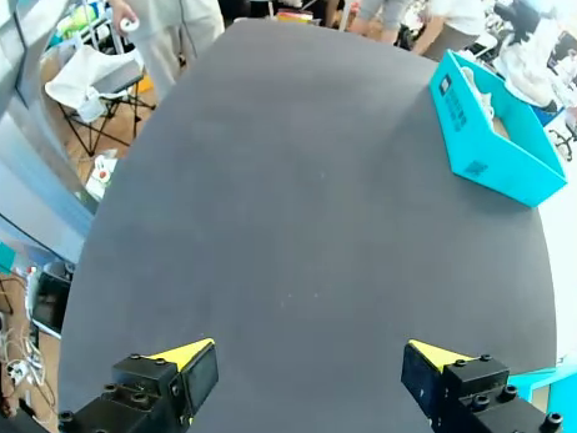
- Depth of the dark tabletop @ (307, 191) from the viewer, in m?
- ~0.414 meters
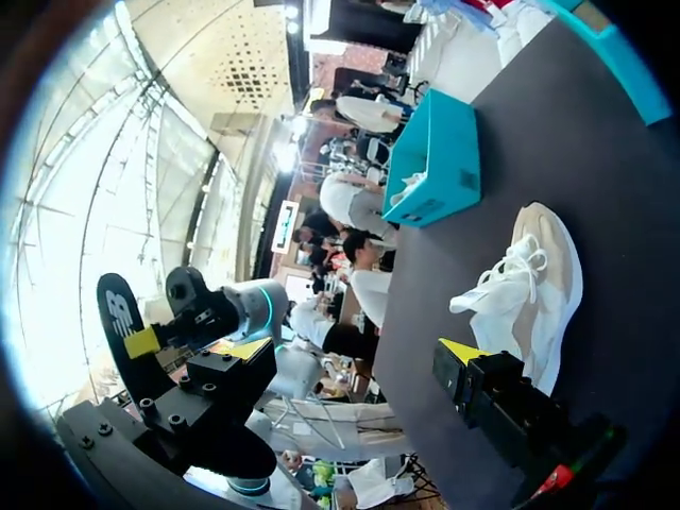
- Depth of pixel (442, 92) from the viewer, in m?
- ~0.432 meters
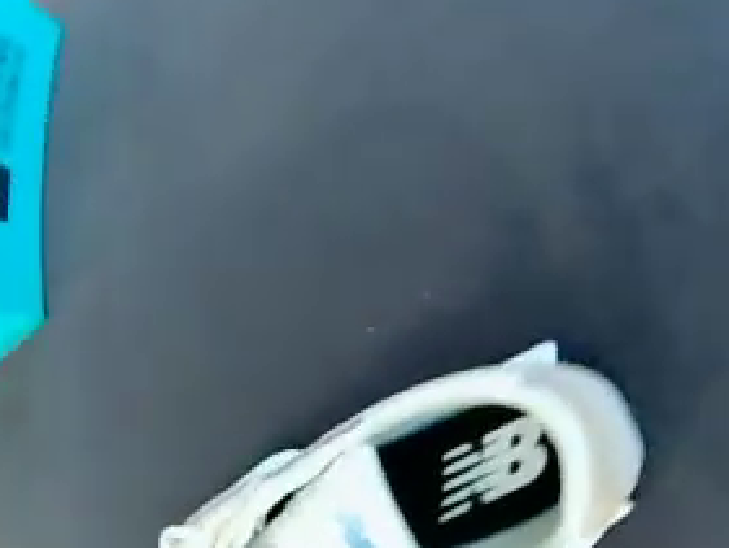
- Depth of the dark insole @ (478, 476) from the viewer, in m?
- ~0.221 meters
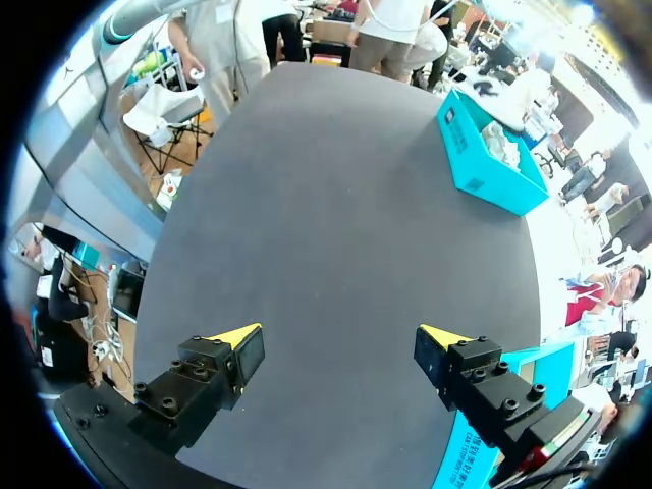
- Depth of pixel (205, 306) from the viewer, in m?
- ~0.300 meters
